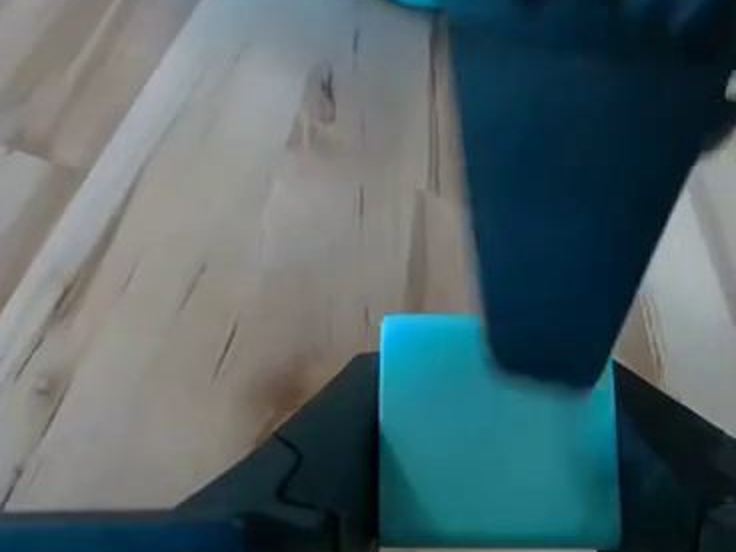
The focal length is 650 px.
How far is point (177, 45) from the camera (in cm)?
21.1
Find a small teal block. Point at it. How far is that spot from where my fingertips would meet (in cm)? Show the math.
Where the fingertips would meet: at (480, 388), depth: about 11.0 cm
Small teal block: at (499, 443), depth: about 8.3 cm
Ahead = object depth - fingertip depth = 8.3 - 11.0 = -2.7 cm
Right of the fingertips: about 0.0 cm
Down from the fingertips: about 0.2 cm
Total distance = sqrt(ahead^2 + right^2 + down^2) = sqrt((-2.7)^2 + 0.0^2 + 0.2^2) = 2.7 cm
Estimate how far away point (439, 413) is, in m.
0.084
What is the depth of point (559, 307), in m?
0.068
